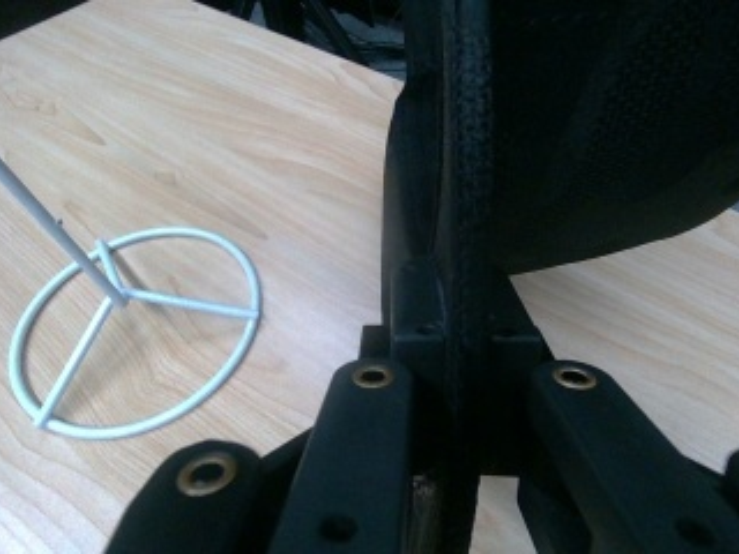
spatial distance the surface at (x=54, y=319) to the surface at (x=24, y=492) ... 9.9 cm.
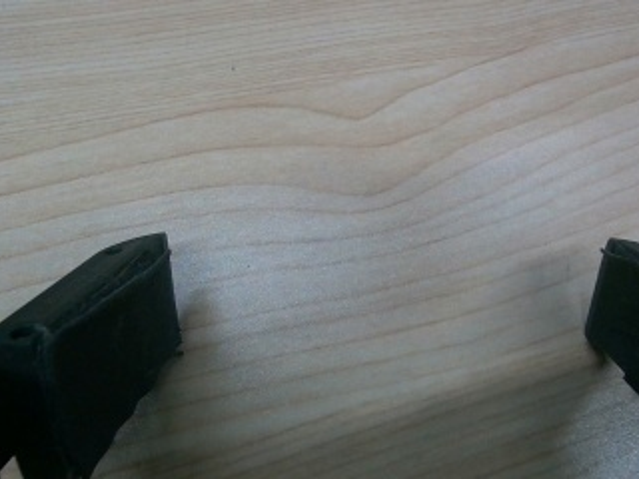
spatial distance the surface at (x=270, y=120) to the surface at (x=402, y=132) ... 3.8 cm.
